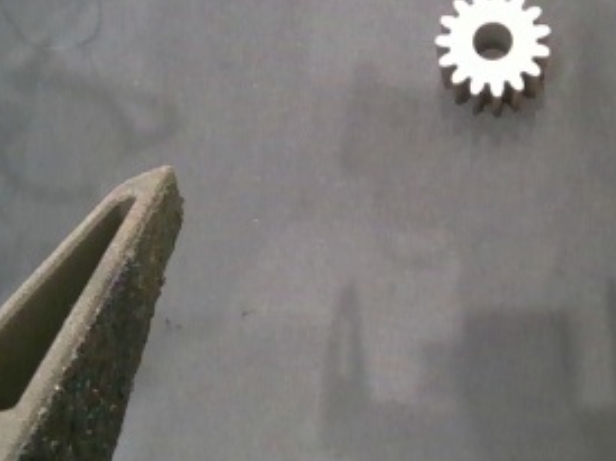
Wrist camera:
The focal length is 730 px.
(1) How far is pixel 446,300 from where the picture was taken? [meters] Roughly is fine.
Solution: 0.28 m
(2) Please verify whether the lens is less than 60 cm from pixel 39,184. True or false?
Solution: true
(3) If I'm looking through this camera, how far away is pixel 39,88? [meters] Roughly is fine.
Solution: 0.33 m
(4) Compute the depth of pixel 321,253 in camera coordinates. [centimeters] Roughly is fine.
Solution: 29 cm
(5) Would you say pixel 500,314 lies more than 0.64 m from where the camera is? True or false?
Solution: false
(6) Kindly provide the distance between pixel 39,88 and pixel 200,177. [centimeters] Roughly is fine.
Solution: 8 cm
